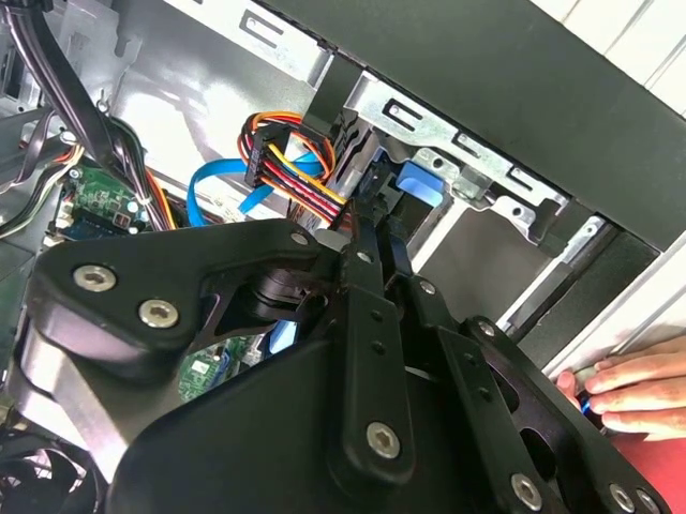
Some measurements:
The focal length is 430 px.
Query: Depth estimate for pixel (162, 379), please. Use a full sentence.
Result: The z-distance from the camera to pixel (162, 379) is 7 centimetres.
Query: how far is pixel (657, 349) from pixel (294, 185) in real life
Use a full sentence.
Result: Measured in 3D, the distance from pixel (294, 185) to pixel (657, 349) is 39 centimetres.
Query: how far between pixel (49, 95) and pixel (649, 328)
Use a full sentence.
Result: Taking depth into account, pixel (49, 95) and pixel (649, 328) are 47 centimetres apart.
